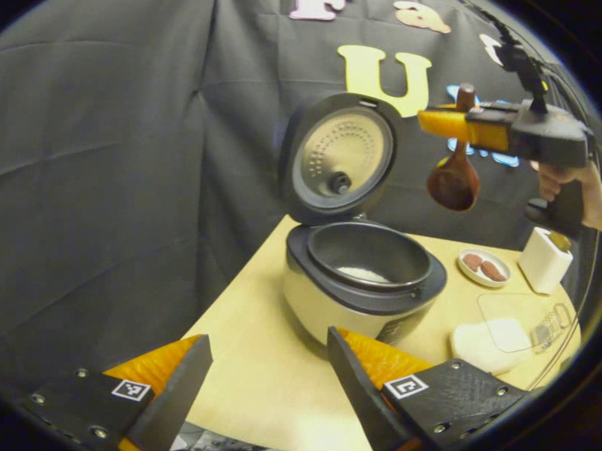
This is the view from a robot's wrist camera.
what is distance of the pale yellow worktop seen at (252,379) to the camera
28.5 centimeters, roughly.
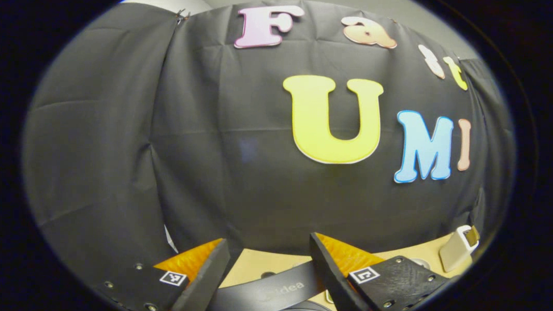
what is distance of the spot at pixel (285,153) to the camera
52.1 centimeters, roughly.
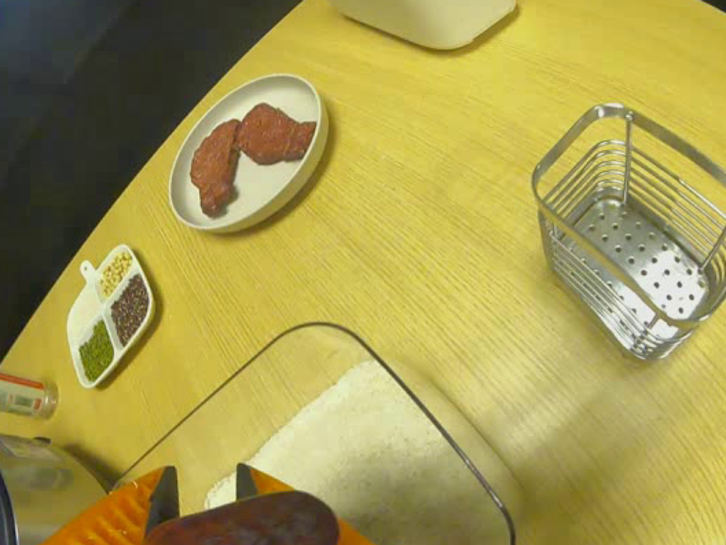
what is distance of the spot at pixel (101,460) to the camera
39.3 centimeters, roughly.
